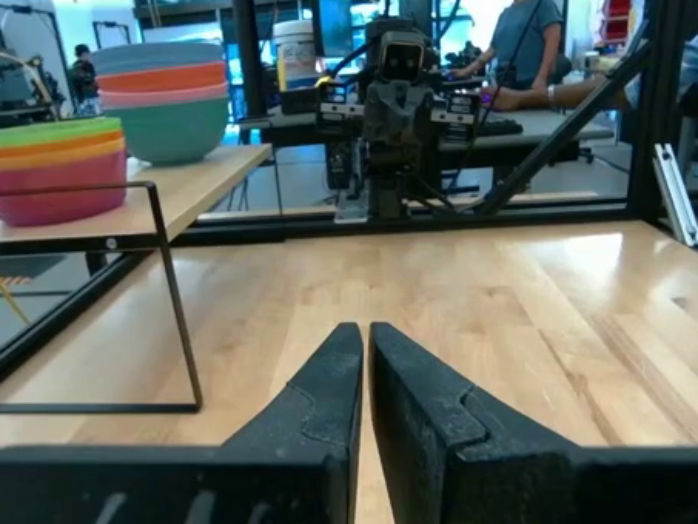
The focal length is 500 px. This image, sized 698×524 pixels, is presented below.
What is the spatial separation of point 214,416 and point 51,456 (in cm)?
36.7

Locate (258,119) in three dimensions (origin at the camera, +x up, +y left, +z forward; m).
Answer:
(0.314, 0.201, 1.091)

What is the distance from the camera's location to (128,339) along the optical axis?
1.631 feet

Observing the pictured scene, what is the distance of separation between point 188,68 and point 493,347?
1.381 ft

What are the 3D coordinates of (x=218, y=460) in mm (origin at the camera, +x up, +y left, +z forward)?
(-14, 9, 34)

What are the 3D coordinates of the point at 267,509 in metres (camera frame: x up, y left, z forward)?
(-0.018, 0.006, 0.035)

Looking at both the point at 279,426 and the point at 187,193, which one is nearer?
the point at 279,426

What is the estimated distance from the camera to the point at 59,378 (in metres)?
0.44

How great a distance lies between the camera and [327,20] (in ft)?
3.85

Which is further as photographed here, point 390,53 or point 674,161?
point 674,161

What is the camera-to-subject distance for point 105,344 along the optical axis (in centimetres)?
49.3

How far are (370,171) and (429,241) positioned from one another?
0.14 metres

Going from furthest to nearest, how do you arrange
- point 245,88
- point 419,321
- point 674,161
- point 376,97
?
point 245,88 → point 674,161 → point 376,97 → point 419,321

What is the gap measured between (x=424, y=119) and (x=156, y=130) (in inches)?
11.62

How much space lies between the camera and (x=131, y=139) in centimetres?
53.6

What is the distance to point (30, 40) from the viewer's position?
12.566 feet

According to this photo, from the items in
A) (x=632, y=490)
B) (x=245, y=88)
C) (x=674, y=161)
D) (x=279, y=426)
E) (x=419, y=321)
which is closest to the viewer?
(x=632, y=490)

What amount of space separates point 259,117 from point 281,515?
1.14 m

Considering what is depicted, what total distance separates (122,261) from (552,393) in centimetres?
56.1

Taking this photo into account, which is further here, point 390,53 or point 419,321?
point 390,53

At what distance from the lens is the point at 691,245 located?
0.63 metres

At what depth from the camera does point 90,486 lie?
0.03 m

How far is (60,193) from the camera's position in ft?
1.17
